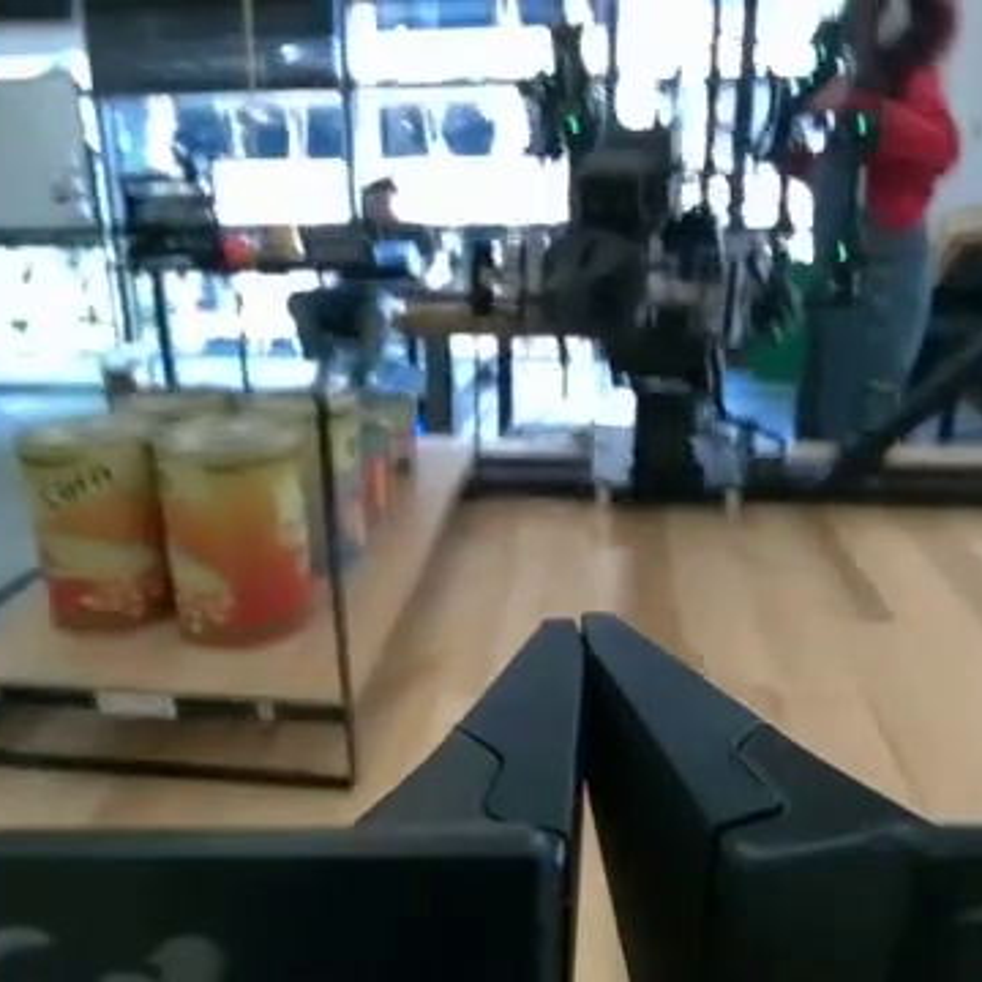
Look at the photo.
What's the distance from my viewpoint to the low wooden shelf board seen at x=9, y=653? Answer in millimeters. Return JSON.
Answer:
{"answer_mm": 419}
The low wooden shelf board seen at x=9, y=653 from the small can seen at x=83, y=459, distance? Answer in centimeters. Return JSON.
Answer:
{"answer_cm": 10.1}
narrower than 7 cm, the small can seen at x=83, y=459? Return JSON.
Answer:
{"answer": true}
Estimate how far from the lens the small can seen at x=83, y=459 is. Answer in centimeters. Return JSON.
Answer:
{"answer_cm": 40.8}
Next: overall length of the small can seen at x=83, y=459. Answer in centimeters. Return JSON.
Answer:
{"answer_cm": 10.2}
